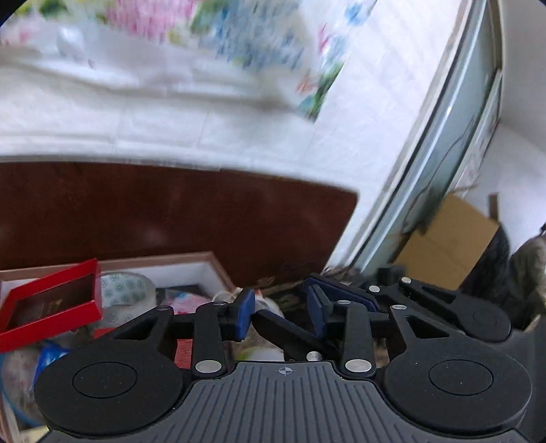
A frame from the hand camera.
Locate a dark brown panel and estimate the distance from the camera (centimeters). It may not be in the frame, in which case answer 'none'. (170, 211), 27.9 cm
What depth does the camera see point (358, 212) at? approximately 69.2 cm
